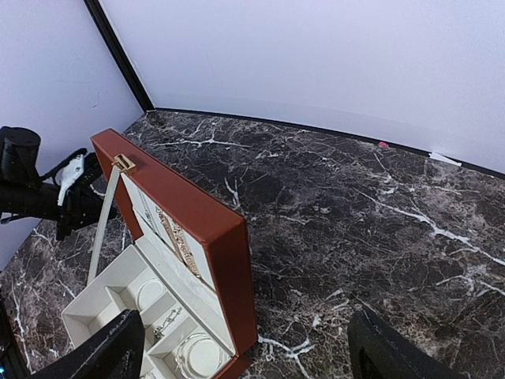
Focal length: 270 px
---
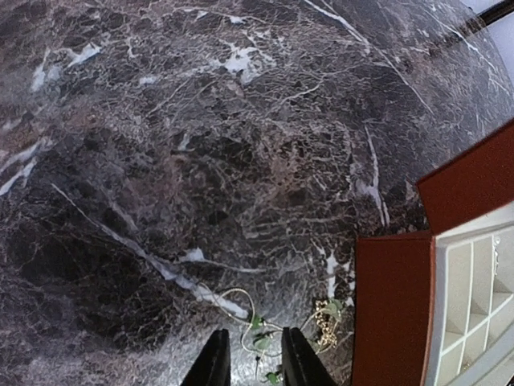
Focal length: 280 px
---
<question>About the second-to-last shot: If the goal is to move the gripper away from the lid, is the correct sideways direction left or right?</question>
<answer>right</answer>
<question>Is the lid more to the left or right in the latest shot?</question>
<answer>right</answer>
